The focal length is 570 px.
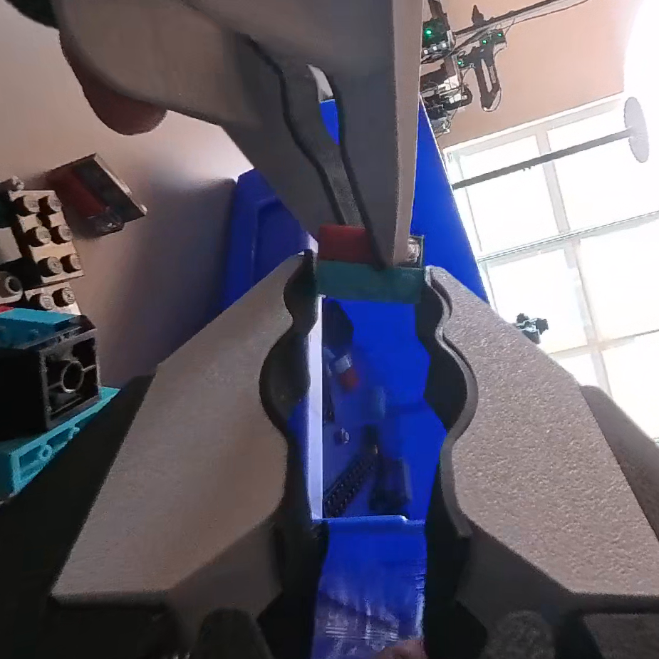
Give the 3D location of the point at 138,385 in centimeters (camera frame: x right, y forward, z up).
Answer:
(-3.0, 9.5, -0.9)

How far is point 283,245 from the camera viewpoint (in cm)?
23.0

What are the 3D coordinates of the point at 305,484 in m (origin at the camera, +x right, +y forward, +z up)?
(-0.006, 0.170, -0.045)

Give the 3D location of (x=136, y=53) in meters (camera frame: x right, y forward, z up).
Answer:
(-0.035, 0.109, 0.052)

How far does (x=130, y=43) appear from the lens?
0.357 feet

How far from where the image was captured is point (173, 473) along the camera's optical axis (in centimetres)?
8.0

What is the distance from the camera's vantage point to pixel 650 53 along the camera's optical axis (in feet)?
11.09

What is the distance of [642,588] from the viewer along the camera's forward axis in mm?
63

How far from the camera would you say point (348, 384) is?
36.9 centimetres

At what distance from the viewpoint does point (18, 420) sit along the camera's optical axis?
0.366ft

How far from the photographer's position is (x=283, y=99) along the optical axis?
133 millimetres

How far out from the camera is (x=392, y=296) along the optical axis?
13.4 centimetres
